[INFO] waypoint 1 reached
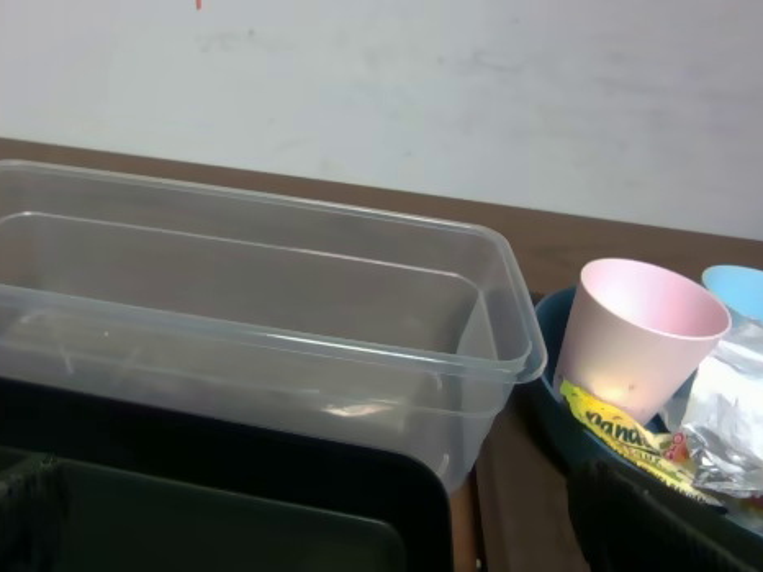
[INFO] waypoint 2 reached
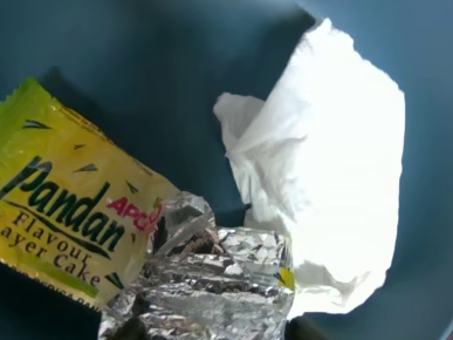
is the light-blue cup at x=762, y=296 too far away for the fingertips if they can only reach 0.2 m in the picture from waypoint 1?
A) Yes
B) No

A

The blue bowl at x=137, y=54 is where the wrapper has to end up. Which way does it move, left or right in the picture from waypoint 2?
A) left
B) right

B

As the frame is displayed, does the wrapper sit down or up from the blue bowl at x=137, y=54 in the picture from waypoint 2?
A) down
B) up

A

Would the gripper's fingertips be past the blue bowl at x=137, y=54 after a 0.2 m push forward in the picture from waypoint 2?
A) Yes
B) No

A

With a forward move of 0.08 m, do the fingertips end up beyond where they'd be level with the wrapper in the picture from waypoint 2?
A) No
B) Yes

B

